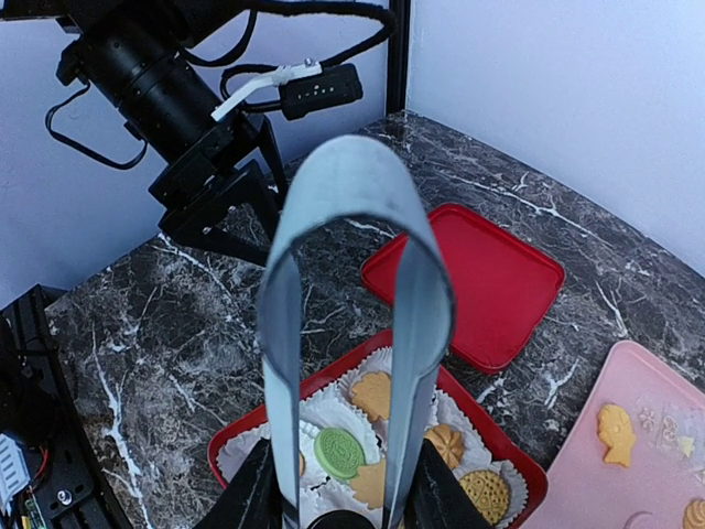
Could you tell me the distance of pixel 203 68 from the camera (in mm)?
430

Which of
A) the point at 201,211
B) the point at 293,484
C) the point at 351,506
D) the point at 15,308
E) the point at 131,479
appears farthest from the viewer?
the point at 15,308

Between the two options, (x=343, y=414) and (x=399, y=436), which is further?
(x=343, y=414)

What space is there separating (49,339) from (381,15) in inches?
18.13

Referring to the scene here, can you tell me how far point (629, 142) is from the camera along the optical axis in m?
0.43

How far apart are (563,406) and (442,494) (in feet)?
1.04

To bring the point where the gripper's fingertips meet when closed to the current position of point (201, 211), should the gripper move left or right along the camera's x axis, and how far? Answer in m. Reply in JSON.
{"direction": "left", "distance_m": 0.080}

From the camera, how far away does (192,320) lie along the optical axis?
0.37m

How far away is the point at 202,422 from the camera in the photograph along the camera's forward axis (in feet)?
0.98

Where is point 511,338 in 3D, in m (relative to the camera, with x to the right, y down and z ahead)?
(0.170, 0.073, 0.348)

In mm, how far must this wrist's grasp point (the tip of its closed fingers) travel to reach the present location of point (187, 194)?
177

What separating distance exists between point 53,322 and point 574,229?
27.43 inches

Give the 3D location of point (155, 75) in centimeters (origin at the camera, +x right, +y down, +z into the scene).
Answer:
(-11.2, -11.4, 18.9)

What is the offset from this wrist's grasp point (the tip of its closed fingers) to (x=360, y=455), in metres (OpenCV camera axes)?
(0.014, 0.096, 0.175)

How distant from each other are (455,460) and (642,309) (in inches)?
12.50

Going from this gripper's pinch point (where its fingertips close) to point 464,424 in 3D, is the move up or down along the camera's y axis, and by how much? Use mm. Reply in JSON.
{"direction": "down", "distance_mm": 76}

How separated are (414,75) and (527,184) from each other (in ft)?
1.06

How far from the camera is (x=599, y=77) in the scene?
0.41 metres

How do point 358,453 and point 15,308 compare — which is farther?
point 15,308

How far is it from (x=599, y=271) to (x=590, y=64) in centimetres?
30.1

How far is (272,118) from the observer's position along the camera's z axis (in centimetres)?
55.2

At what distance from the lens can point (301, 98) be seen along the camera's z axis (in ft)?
0.72

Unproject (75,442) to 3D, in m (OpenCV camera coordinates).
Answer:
(-0.249, 0.165, 0.264)

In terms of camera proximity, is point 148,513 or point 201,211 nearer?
point 201,211

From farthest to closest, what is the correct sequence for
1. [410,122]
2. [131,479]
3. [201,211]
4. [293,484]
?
[410,122]
[131,479]
[201,211]
[293,484]

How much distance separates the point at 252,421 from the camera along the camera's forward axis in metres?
0.26

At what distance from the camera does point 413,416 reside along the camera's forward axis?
6.7cm
